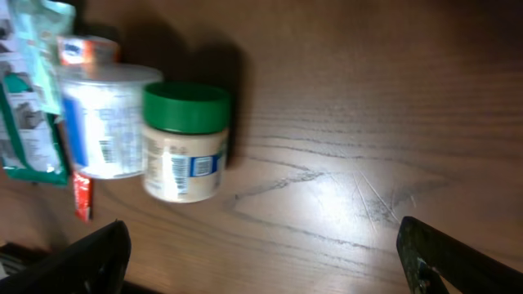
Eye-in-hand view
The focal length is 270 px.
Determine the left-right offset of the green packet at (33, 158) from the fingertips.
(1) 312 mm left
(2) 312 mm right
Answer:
(1)
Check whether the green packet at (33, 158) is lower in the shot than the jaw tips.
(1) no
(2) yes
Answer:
(1)
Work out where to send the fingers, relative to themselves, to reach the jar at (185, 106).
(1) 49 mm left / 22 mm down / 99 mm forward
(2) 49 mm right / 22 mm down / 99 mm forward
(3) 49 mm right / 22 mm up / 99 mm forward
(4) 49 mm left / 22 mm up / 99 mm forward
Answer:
(4)
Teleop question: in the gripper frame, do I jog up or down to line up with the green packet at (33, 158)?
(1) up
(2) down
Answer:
(2)
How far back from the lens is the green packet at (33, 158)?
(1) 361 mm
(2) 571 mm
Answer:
(1)
